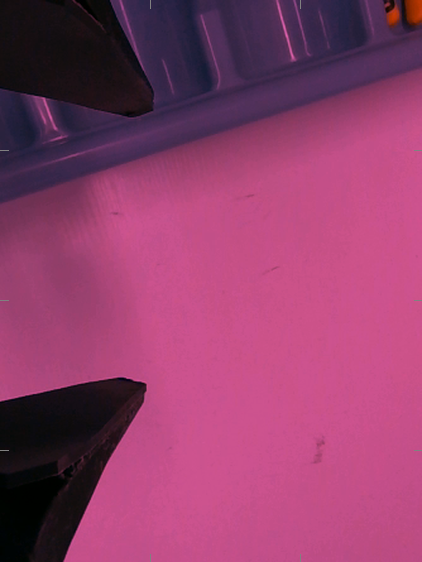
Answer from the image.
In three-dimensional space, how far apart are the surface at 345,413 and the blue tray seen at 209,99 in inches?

approx. 12.1 inches

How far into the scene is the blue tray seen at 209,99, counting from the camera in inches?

approx. 11.7 inches

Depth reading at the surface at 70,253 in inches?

approx. 14.5 inches

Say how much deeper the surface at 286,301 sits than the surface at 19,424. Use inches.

approx. 12.5 inches

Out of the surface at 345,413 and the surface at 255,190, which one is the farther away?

the surface at 345,413

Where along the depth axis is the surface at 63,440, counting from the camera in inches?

approx. 3.8 inches

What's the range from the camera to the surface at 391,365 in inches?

approx. 18.3 inches

